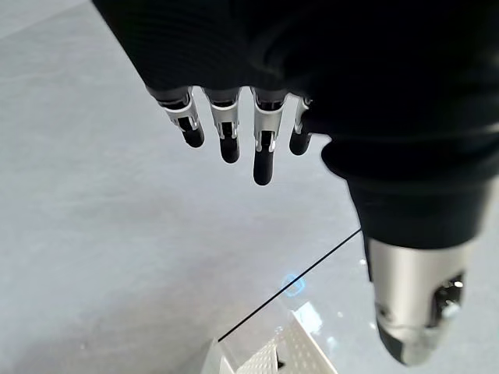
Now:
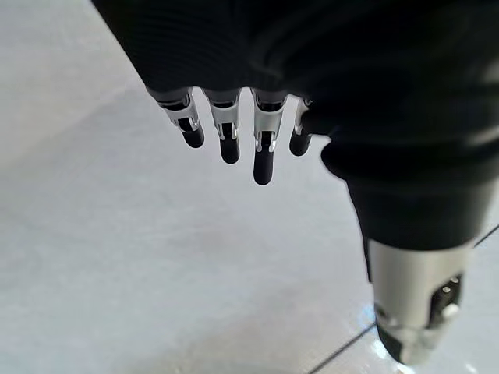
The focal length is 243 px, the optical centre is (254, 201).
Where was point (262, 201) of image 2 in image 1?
[187, 170]
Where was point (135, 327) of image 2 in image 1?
[30, 305]
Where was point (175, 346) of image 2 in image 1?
[80, 322]
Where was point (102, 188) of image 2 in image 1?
out of view
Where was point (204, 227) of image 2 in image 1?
[119, 195]
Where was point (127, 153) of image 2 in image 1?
[21, 104]
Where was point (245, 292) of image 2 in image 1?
[163, 263]
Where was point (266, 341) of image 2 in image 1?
[182, 310]
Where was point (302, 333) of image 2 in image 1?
[219, 299]
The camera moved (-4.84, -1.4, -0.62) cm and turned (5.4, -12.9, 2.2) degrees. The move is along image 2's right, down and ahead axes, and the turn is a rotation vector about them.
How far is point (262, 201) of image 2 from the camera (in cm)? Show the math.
Match in image 1: (187, 170)
Lens distortion: small
With the camera's turn undone = (187, 170) rotated by (-5.4, 12.9, -2.2) degrees = (243, 195)
Shift in x = 243 - 262 = -19 px
Pixels from centre = 243 - 254 = -11 px
Depth = (focal length · move right - pixels from centre · move ahead) / shift = (243 · (-4.84) - (-11) · (-0.62)) / (-19) = (-1176.12 - 6.82) / (-19) = -1182.94 / (-19) = 62.3 cm
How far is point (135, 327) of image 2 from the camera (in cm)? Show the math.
Match in image 1: (30, 305)
Lens distortion: small
With the camera's turn undone = (30, 305) rotated by (-5.4, 12.9, -2.2) degrees = (112, 321)
Shift in x = 112 - 135 = -23 px
Pixels from centre = 112 - 254 = -142 px
Depth = (focal length · move right - pixels from centre · move ahead) / shift = (243 · (-4.84) - (-142) · (-0.62)) / (-23) = (-1176.12 - 88.04) / (-23) = -1264.16 / (-23) = 55.0 cm
